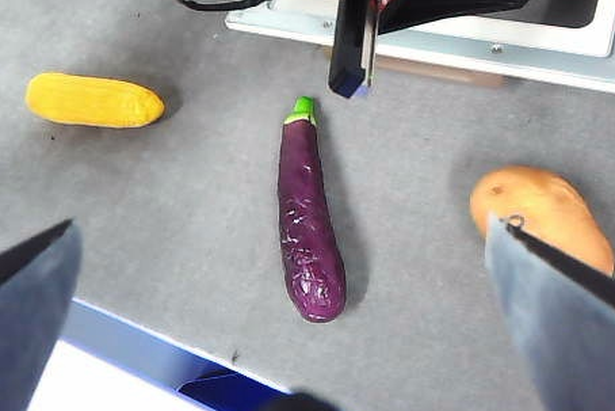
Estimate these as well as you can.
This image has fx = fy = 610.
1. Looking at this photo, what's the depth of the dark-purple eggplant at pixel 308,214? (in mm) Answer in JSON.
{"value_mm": 414}
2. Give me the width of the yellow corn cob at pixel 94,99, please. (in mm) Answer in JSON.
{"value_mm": 40}
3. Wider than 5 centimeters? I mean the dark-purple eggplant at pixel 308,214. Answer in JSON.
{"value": false}
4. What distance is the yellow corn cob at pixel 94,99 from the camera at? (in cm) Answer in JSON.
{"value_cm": 50.7}
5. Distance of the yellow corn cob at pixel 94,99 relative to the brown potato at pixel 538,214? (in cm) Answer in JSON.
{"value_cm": 34.9}
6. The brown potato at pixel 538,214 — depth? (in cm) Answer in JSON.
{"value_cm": 35.4}
